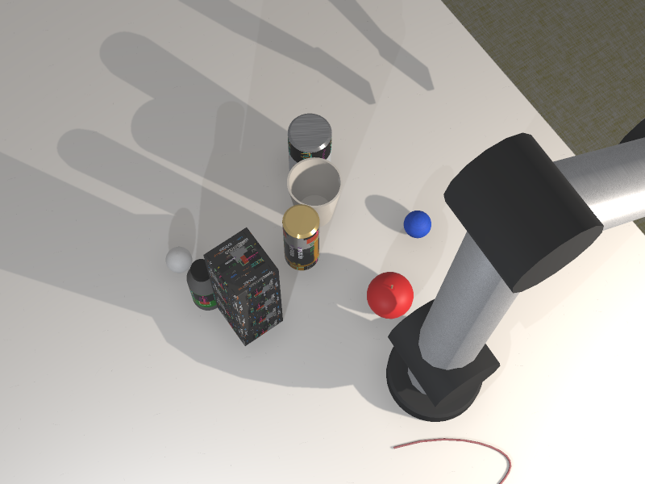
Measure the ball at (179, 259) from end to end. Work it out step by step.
Real size ≈ 3.8 cm
Endpoints: (165, 259), (191, 259)
Apparent size = 191 − 165 = 26 px
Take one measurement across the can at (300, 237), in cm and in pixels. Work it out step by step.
Real size ≈ 5.0 cm
Endpoints: (283, 237), (318, 237)
Apparent size = 318 − 283 = 35 px
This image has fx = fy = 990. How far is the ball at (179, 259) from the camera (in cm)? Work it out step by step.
Depth = focal length × real size ÷ apparent size = 990 × 3.8 ÷ 26 = 144.7 cm
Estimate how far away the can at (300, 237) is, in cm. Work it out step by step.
Depth = focal length × real size ÷ apparent size = 990 × 5.0 ÷ 35 = 141.4 cm
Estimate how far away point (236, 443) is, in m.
1.405
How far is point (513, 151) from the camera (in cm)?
91.9
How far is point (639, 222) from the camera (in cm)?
233.1
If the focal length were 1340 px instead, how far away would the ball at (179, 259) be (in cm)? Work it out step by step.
Depth = focal length × real size ÷ apparent size = 1340 × 3.8 ÷ 26 = 195.8 cm
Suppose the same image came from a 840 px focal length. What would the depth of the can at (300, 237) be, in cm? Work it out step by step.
Depth = focal length × real size ÷ apparent size = 840 × 5.0 ÷ 35 = 120.0 cm
